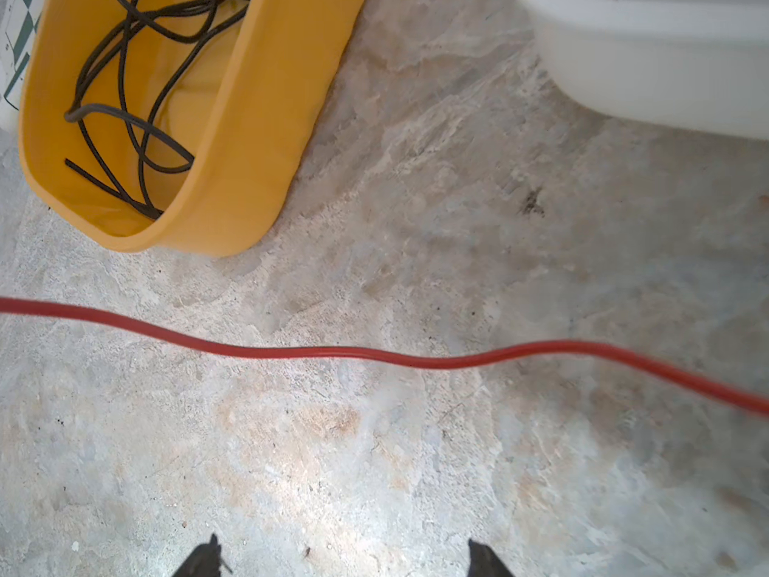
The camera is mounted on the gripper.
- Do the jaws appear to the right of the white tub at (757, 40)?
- no
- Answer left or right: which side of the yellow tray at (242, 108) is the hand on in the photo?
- right
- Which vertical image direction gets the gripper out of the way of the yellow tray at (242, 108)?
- down
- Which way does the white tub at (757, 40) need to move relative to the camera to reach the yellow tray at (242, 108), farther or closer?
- farther
